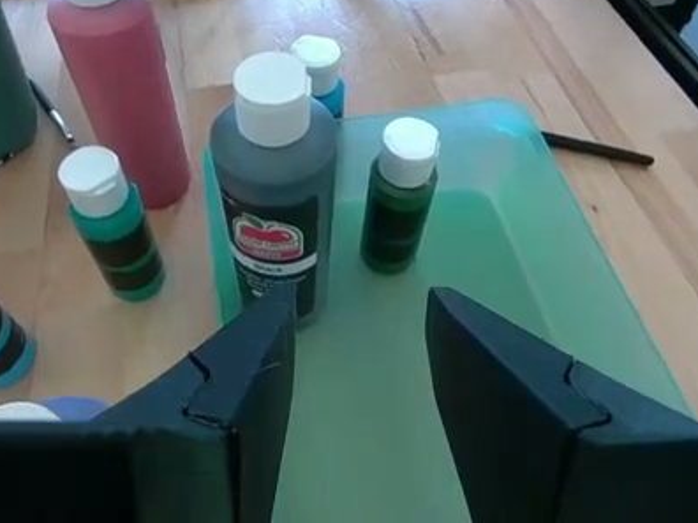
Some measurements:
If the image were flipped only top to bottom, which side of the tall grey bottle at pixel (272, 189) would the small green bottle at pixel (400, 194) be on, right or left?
right
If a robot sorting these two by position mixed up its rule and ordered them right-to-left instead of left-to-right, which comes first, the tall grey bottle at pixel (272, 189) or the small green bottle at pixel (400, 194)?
the small green bottle
